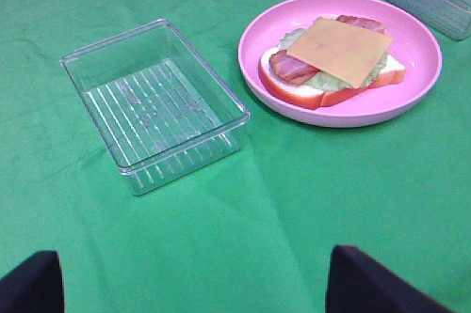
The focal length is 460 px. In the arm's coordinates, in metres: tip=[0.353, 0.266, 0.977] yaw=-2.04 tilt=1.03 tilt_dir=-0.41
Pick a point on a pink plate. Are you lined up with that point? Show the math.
Pink plate: pixel (421, 86)
Spot straight below the gripper: below the picture
Gap right in the picture ≈ 0.218 m
Gap up in the picture ≈ 0.302 m
Picture right, in the arm's axes = (cos(yaw), sin(yaw)) = (cos(-2.04), sin(-2.04)) = (-0.452, -0.892)
Picture up, in the arm's axes = (-sin(yaw), cos(yaw)) = (0.892, -0.452)
Move = gap right * picture right + gap up * picture up = 0.218 * (-0.452, -0.892) + 0.302 * (0.892, -0.452) = (0.171, -0.331) m
New position = tip + move = (0.353, 0.266) + (0.171, -0.331) = (0.524, -0.065) m
Distance to move = sqrt(0.171^2 + (-0.331)^2) = 0.373 m
Lined up (within 0.02 m)? 0.373 >= 0.02, so no
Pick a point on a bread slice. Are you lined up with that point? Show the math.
Bread slice: pixel (322, 96)
Spot straight below the gripper: below the picture
Gap right in the picture ≈ 0.117 m
Gap up in the picture ≈ 0.294 m
Picture right, in the arm's axes = (cos(yaw), sin(yaw)) = (cos(-2.04), sin(-2.04)) = (-0.452, -0.892)
Picture up, in the arm's axes = (-sin(yaw), cos(yaw)) = (0.892, -0.452)
Move = gap right * picture right + gap up * picture up = 0.117 * (-0.452, -0.892) + 0.294 * (0.892, -0.452) = (0.209, -0.237) m
New position = tip + move = (0.353, 0.266) + (0.209, -0.237) = (0.562, 0.029) m
Distance to move = sqrt(0.209^2 + (-0.237)^2) = 0.316 m
Lined up (within 0.02 m)? 0.316 >= 0.02, so no
